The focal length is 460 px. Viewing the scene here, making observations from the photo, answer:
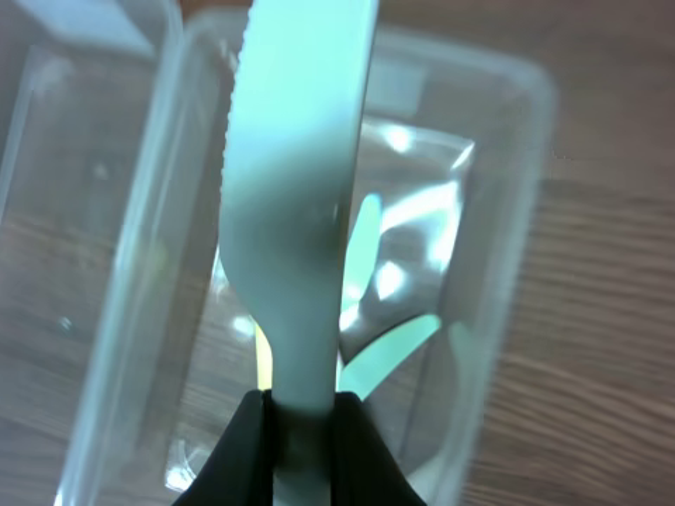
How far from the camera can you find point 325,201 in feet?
0.24

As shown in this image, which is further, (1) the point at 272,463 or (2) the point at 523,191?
(2) the point at 523,191

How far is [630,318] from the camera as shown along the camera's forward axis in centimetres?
29.9

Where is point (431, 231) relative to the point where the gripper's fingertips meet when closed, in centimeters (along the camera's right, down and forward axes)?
(7.0, -4.9, 21.6)

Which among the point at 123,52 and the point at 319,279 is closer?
the point at 319,279

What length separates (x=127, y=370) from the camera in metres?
0.33

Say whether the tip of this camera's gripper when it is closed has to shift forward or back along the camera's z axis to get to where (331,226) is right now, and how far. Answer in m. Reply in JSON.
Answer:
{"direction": "back", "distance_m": 0.022}

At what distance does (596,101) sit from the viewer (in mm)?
302

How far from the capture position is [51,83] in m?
0.34

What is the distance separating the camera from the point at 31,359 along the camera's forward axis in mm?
336

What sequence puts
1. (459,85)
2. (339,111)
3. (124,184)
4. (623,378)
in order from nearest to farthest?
(339,111)
(459,85)
(623,378)
(124,184)

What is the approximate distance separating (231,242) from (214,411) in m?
0.28

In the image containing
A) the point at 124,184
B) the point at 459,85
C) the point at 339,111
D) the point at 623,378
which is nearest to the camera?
the point at 339,111

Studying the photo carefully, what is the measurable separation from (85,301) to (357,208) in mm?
218

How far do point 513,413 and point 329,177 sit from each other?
0.28 m

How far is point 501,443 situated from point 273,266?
28.5cm

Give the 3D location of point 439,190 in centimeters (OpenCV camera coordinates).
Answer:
(6.7, -4.2, 31.0)

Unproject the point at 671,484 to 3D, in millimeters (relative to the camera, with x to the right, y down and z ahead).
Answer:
(204, 142, 296)

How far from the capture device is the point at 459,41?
1.018 feet

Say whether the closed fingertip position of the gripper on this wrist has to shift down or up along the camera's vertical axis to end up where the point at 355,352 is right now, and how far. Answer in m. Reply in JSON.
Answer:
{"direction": "down", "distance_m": 0.033}

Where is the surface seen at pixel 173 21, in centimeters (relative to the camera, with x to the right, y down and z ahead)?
(-8.5, -12.0, 22.8)

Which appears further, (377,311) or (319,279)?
(377,311)

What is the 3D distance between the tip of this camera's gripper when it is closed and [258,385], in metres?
0.23

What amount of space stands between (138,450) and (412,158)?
0.950ft

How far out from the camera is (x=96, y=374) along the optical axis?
13.04 inches

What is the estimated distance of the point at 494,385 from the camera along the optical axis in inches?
12.04

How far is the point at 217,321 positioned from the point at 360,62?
281 millimetres
